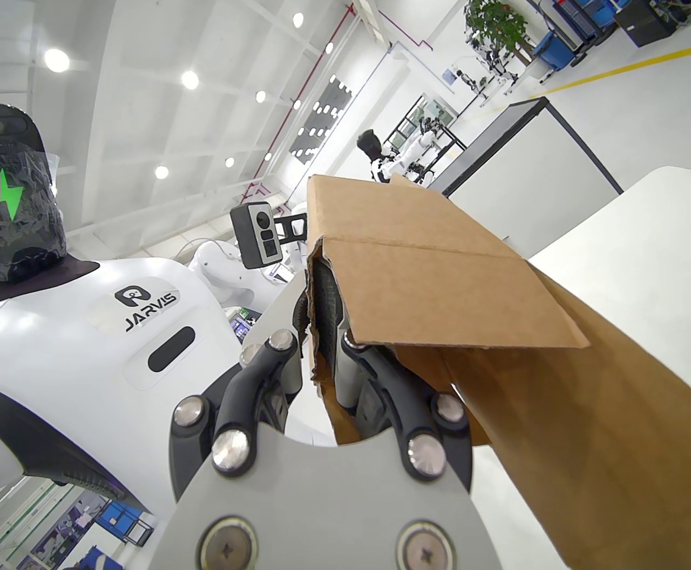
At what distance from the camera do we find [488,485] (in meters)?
0.356

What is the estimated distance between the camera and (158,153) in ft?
13.825

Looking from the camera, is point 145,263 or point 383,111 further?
point 383,111

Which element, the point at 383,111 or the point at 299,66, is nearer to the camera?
the point at 299,66

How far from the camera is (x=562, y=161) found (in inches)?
27.52

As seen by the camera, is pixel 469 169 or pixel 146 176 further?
pixel 146 176

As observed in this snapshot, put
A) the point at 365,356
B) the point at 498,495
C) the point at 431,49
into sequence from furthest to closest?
the point at 431,49 > the point at 498,495 > the point at 365,356

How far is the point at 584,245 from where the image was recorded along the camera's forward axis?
0.503 metres

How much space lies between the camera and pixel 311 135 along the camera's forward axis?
7.017m

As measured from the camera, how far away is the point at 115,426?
248mm

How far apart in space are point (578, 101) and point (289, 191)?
20.608ft

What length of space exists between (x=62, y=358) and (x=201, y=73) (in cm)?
526.2

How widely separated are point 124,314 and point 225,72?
5581 mm

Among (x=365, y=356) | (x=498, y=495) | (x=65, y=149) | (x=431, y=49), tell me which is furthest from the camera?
(x=431, y=49)

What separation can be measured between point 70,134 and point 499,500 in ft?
15.479

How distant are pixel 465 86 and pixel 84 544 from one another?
1090.7 cm

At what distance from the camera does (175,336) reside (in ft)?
1.045

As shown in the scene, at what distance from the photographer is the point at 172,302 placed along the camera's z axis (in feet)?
1.078

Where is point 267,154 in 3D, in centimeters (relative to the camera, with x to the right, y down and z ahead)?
(-174.7, -332.0, 684.7)

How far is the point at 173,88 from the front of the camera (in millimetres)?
3695

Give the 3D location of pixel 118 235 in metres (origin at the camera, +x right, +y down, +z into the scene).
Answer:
(-3.804, -0.790, 4.542)

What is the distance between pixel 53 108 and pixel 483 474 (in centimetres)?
454.1

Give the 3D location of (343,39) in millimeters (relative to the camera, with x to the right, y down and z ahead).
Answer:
(264, -5855, 6007)
